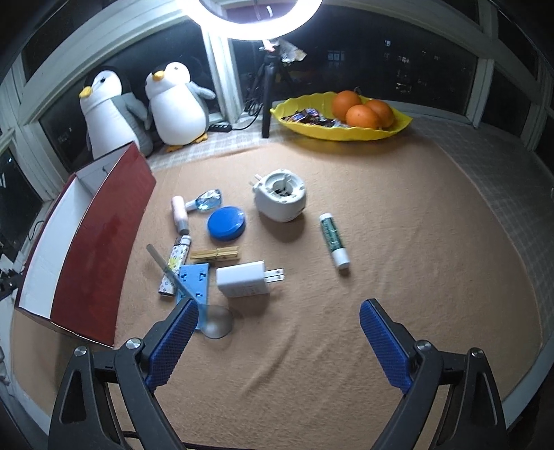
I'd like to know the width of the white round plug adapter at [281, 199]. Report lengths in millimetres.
65
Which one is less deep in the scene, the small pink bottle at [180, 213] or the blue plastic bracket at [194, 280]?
blue plastic bracket
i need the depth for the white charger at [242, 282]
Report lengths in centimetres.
19.8
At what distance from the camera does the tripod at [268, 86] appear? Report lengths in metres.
0.349
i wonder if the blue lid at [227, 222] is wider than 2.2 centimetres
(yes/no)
yes
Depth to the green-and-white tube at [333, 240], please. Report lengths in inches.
9.3
